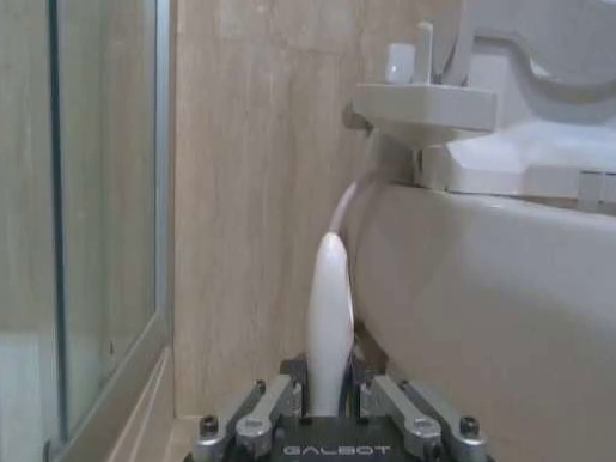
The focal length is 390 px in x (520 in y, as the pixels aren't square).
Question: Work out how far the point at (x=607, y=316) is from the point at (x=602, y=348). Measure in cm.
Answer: About 1.8 cm

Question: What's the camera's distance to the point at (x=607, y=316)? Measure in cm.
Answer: About 27.2 cm

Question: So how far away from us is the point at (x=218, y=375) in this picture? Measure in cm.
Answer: About 83.2 cm

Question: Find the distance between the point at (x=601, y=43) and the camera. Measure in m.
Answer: About 0.490 m

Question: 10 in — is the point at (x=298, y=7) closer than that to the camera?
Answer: No

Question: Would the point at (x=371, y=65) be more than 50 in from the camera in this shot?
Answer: No

